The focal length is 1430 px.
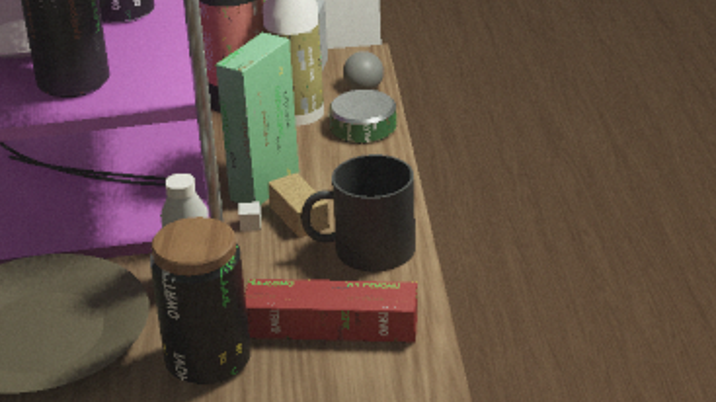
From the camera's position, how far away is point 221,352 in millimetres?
1386

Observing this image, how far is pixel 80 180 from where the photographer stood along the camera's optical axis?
1709mm

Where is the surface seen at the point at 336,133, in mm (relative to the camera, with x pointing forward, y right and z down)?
(1788, -27, -84)

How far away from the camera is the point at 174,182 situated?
4.849 ft

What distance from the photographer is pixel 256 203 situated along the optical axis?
1.634 meters

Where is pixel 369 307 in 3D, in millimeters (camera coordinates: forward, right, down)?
(1437, 12, 107)

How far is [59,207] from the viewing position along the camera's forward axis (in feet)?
5.447

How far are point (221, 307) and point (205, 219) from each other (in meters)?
0.090

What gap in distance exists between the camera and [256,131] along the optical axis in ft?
5.328

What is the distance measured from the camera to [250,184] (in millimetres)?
1652

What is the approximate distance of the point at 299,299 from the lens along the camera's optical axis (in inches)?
57.19

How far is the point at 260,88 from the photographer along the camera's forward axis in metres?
1.607

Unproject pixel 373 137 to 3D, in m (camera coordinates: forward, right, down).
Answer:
(1.774, 0.019, -0.079)
